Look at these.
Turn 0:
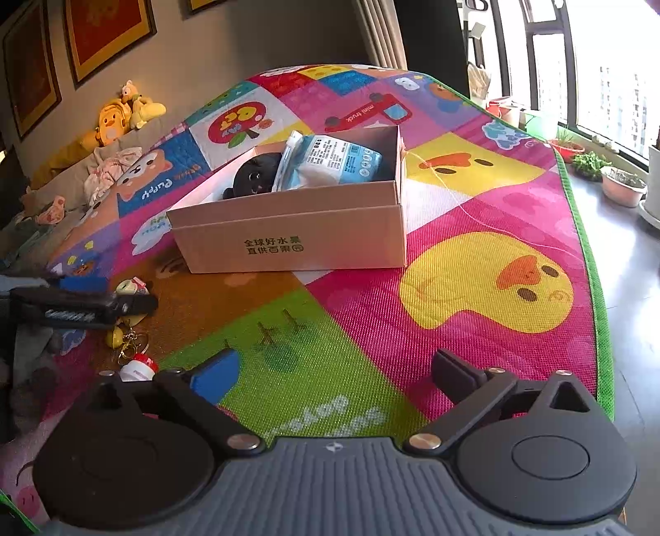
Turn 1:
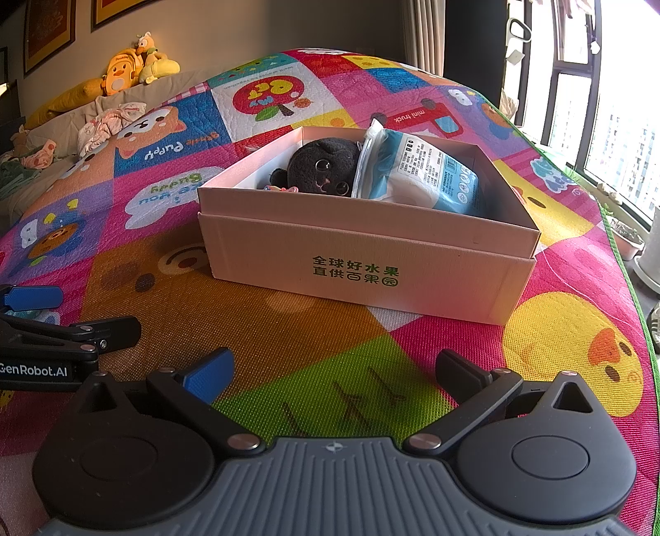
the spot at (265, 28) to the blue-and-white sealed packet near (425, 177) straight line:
55.7 inches
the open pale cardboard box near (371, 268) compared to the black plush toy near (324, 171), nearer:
The open pale cardboard box
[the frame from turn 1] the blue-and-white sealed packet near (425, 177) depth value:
7.7 inches
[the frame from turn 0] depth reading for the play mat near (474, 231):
9.4 inches
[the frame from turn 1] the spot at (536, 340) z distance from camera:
6.3 inches
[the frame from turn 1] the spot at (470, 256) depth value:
5.9 inches
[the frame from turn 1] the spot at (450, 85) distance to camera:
19.5 inches
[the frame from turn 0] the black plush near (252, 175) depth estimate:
10.8 inches
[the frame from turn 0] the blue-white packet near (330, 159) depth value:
10.2 inches
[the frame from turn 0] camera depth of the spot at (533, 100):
89.8 inches
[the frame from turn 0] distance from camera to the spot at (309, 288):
8.9 inches
